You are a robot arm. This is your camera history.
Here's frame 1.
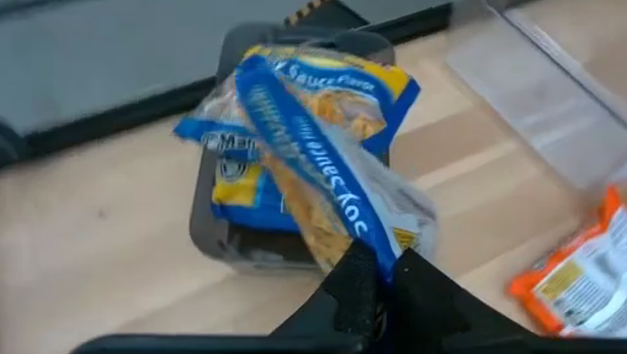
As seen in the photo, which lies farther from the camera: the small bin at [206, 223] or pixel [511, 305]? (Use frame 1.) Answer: pixel [511, 305]
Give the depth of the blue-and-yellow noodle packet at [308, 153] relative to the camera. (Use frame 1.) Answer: approximately 5 inches
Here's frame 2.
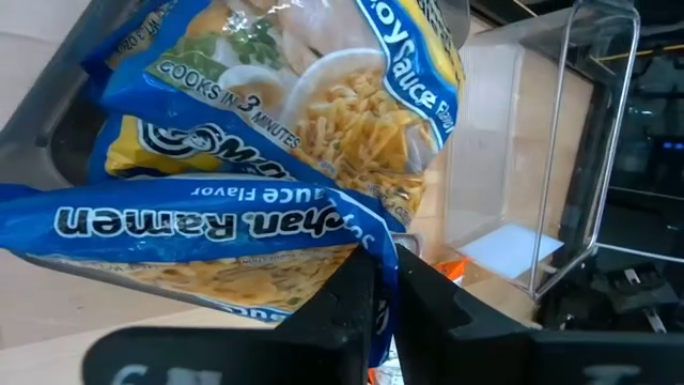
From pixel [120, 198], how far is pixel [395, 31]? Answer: approximately 4 inches
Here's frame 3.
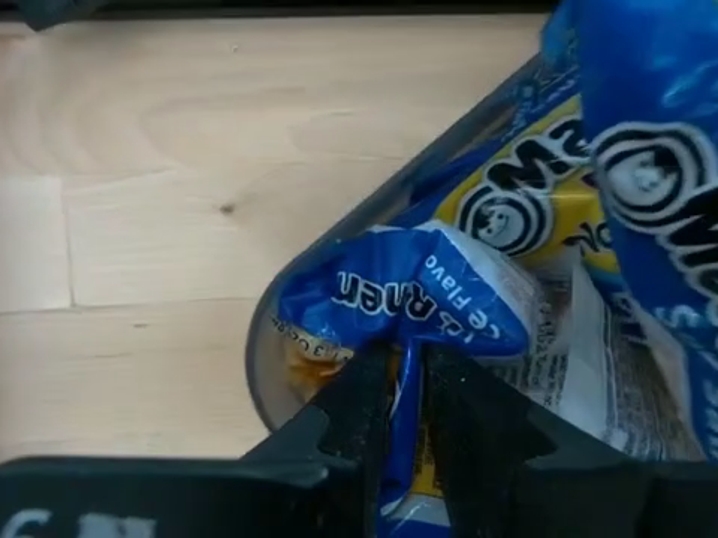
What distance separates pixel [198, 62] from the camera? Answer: approximately 7 inches
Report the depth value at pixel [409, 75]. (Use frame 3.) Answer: approximately 7 inches
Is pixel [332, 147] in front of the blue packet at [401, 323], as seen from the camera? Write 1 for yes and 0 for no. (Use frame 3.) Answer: 0
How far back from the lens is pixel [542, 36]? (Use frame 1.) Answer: approximately 18 inches
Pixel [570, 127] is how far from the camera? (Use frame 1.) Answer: approximately 14 inches
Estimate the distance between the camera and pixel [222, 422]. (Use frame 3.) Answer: approximately 7 inches
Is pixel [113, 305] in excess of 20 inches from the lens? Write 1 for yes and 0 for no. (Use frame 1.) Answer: 0
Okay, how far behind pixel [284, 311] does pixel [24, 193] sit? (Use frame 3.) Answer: approximately 2 inches
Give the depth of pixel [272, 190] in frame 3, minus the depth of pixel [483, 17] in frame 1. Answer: -8 inches
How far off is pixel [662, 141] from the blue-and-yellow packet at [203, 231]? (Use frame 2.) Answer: approximately 141 inches
